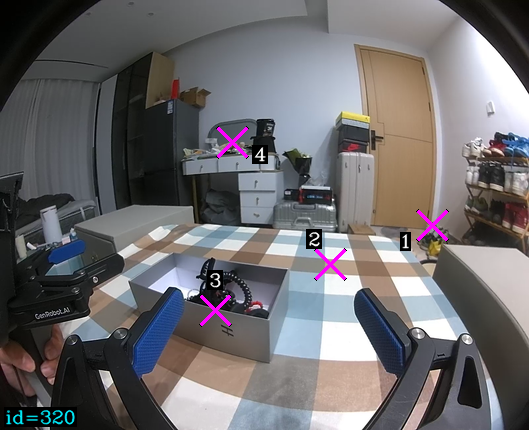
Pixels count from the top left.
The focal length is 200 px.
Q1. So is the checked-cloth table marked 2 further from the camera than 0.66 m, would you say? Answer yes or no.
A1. no

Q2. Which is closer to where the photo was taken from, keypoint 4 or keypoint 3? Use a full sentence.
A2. Measured from the camera, the closer of keypoint 4 and keypoint 3 is keypoint 3.

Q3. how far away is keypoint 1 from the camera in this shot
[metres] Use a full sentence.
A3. The camera sees keypoint 1 at a depth of 1.64 m.

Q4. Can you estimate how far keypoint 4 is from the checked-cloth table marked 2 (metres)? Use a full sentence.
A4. As the crow flies, the checked-cloth table marked 2 to keypoint 4 is 2.03 m.

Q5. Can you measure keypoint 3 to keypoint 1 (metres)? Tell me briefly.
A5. Straight-line distance, keypoint 3 to keypoint 1: 2.29 m.

